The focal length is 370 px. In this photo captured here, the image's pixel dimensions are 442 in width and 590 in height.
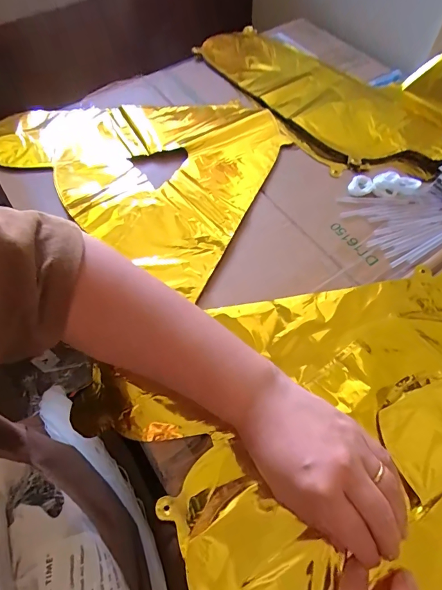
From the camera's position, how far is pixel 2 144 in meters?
0.493

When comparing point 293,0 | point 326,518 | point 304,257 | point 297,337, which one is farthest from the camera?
point 293,0

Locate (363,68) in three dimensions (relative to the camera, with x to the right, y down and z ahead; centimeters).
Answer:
(23.1, -36.8, 59.9)

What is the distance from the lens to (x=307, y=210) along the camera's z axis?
420mm

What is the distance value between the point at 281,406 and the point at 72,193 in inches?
13.99

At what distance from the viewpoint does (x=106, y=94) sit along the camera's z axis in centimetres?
58.0

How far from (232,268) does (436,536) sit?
27.2 cm

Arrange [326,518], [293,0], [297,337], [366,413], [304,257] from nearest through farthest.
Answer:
[326,518], [366,413], [297,337], [304,257], [293,0]

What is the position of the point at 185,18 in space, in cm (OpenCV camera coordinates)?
(-7.5, -58.0, 77.4)

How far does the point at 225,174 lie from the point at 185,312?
0.780 ft

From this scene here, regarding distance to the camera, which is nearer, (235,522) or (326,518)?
(326,518)

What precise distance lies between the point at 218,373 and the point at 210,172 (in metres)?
0.273

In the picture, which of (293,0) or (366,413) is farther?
(293,0)

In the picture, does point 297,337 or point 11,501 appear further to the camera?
point 297,337

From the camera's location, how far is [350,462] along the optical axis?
23.6cm

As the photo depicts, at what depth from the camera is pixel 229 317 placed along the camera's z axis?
0.353 metres

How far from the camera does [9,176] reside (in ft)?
1.575

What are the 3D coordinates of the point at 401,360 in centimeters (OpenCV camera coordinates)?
(15.9, 5.8, 32.5)

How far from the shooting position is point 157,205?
0.420m

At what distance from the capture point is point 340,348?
337mm

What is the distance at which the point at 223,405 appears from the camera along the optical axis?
0.272 meters

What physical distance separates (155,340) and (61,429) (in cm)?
28.2

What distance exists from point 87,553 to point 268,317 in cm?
25.1
